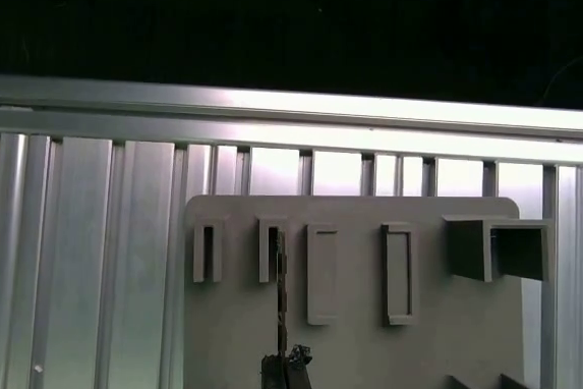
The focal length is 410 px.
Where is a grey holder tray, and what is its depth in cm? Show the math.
Position in the image: (405, 295)
Opposite edges: (185, 316), (521, 318)
Apparent size = sqrt((521 - 185)**2 + (318 - 316)**2) = 336 px
Actual size ~ 20.6 cm
Distance = focal length * actual size / apparent size = 410 * 20.6 / 336 = 25.1 cm
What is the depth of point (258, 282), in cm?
24.4
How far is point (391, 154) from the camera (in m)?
0.258
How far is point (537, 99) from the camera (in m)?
1.045
